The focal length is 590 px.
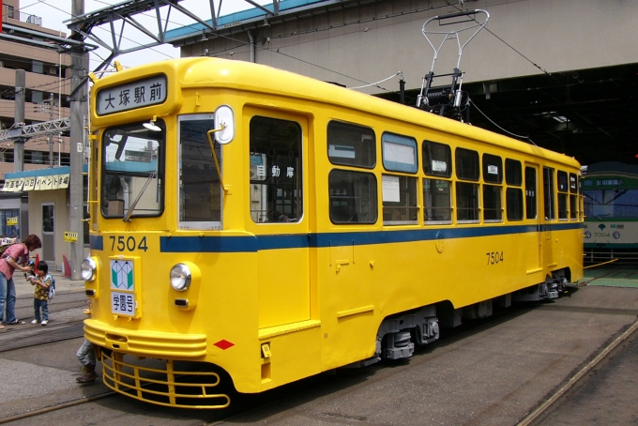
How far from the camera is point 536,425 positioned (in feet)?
16.7

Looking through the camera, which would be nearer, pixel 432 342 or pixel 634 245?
pixel 432 342

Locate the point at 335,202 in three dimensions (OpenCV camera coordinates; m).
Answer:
(0.16, -0.11, 5.82)

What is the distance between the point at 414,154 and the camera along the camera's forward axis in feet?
23.1

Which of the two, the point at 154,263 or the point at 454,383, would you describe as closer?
the point at 154,263

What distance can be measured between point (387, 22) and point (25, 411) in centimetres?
1526

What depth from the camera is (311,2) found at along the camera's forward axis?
1875cm

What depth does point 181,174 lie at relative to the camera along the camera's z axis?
16.7 ft

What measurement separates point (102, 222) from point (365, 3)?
14.4 m

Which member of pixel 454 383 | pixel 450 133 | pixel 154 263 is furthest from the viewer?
pixel 450 133

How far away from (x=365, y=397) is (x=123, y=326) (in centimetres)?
240

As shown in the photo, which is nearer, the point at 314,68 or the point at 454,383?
the point at 454,383

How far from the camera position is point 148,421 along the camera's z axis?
5152 mm

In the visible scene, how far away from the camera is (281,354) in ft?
16.8

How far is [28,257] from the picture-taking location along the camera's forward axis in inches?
408

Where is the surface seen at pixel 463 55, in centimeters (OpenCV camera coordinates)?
(406, -440, 1661)

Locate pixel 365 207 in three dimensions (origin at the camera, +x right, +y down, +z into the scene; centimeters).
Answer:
(49, -5, 622)

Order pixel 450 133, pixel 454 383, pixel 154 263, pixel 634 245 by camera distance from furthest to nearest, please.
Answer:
1. pixel 634 245
2. pixel 450 133
3. pixel 454 383
4. pixel 154 263

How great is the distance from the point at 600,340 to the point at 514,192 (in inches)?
103

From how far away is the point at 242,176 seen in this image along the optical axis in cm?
502

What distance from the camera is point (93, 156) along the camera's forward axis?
599 centimetres

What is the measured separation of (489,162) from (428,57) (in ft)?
29.9

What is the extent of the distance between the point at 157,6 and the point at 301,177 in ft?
37.0
